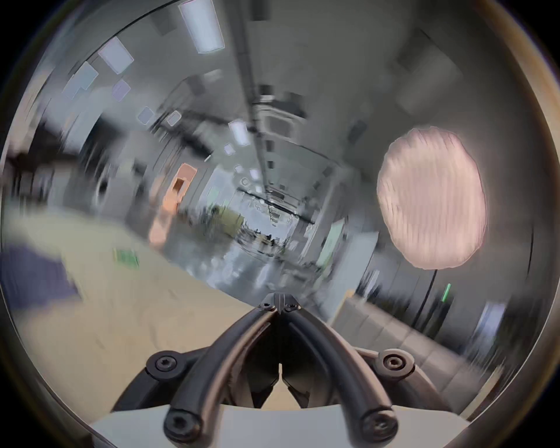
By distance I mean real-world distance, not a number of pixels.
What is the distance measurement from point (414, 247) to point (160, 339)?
1.50 meters

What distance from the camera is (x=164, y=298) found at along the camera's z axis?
62.1 cm

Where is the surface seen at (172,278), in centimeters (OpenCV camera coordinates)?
(-67.6, 34.2, 85.9)

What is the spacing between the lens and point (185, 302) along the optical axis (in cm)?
71.3

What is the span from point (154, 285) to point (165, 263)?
0.37m

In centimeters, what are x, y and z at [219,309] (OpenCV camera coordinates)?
(-36.9, 51.6, 87.8)

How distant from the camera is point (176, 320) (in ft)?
1.76

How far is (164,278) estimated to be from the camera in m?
0.79

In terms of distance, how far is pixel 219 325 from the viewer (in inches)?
27.80

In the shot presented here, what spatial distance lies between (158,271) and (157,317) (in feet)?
1.43

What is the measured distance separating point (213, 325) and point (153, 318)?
31.1cm

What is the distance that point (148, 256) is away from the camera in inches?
35.06

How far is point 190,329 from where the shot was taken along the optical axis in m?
0.54

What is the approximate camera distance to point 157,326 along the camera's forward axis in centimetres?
42.5

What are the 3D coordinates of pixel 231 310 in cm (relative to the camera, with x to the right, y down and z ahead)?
(-31.6, 56.3, 95.6)

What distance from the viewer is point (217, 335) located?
617mm
